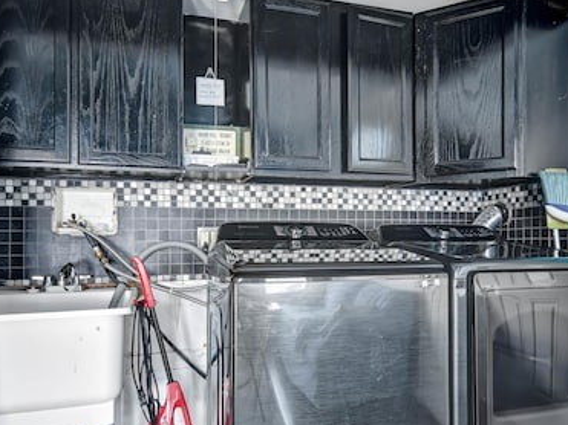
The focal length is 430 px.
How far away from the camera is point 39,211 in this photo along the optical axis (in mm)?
2100

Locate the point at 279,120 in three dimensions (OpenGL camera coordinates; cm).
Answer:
(-2, 45, -212)

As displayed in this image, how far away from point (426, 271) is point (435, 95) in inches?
49.8

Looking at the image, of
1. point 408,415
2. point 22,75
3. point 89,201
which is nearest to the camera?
point 408,415

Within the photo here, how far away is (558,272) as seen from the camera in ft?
4.91

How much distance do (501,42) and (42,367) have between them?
7.64ft

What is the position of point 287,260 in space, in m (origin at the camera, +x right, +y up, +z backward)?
(0.01, -0.16, -1.38)

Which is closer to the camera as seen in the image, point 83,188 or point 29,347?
point 29,347

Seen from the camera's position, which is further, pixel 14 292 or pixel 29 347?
pixel 14 292

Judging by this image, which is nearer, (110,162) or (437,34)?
(110,162)

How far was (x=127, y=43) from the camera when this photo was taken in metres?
1.92

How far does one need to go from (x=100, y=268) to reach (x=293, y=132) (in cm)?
116

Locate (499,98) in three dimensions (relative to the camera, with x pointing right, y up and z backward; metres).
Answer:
(1.05, 0.55, -2.09)

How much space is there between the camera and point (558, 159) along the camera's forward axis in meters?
2.06

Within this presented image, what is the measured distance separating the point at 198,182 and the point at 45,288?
87 cm

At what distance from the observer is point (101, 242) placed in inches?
76.3

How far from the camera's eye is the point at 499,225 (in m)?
2.42

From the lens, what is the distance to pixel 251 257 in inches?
56.0

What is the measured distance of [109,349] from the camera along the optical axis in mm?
1385

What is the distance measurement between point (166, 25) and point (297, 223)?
1.11 meters

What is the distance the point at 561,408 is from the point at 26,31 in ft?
8.15

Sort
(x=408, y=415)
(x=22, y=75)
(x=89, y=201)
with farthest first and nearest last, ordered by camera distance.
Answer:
(x=89, y=201) > (x=22, y=75) > (x=408, y=415)

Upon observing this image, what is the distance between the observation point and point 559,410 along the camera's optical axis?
1.48 m
